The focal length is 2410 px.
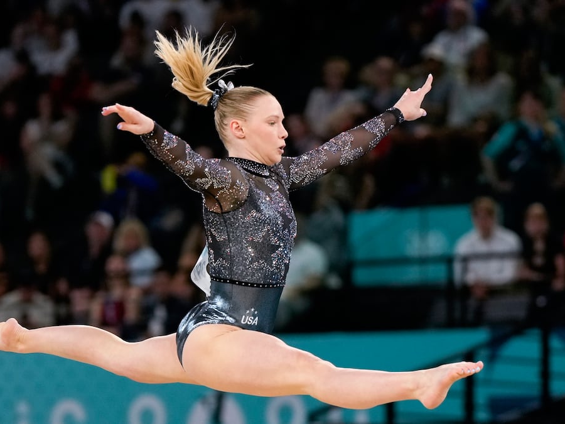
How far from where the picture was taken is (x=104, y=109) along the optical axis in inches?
289

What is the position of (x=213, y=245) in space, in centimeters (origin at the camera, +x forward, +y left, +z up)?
(821, 23, -11)

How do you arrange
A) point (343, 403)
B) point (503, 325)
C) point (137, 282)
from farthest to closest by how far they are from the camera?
point (137, 282), point (503, 325), point (343, 403)

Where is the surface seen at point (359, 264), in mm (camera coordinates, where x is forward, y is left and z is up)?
(15377, -490, -332)

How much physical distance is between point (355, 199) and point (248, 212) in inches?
335

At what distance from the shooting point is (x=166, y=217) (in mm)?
17997

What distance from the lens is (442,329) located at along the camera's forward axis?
15.0 meters

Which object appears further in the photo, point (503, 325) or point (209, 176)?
point (503, 325)

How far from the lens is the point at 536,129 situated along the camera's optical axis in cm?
1527

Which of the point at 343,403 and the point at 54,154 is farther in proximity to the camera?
the point at 54,154

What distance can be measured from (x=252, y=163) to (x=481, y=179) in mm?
7683

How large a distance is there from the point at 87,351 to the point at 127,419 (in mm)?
7449

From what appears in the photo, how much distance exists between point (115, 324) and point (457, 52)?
314cm

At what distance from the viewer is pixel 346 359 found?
15.1 meters

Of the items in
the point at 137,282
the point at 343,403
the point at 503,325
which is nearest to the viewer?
the point at 343,403

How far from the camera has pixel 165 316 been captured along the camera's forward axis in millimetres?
15998

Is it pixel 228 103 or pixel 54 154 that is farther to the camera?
pixel 54 154

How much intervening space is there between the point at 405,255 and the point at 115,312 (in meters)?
2.07

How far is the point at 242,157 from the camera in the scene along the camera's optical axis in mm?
8336

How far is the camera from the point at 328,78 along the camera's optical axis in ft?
59.6

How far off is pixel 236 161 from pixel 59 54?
13.5 metres

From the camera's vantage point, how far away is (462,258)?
14.4 metres

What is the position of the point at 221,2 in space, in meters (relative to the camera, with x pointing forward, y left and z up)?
(20.30, 0.51, 1.76)
